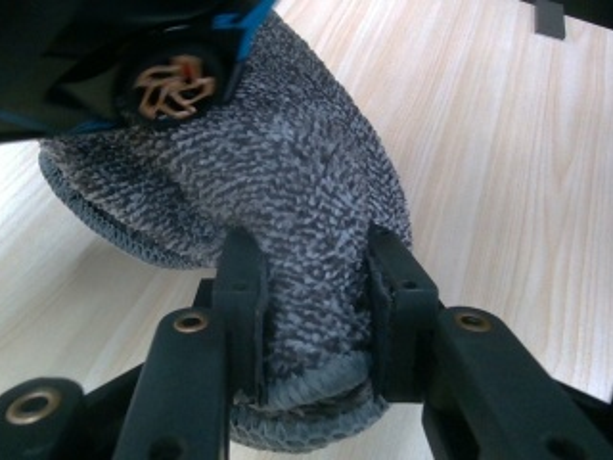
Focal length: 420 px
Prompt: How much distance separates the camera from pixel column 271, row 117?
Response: Roughly 91 mm.

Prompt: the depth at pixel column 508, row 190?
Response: I'd estimate 229 mm.

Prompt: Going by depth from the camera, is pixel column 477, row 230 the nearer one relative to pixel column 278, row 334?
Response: Nope.

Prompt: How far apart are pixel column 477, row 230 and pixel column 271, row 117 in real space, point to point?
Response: approx 152 mm

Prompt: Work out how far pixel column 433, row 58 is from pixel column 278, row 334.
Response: Straight line: 255 mm.

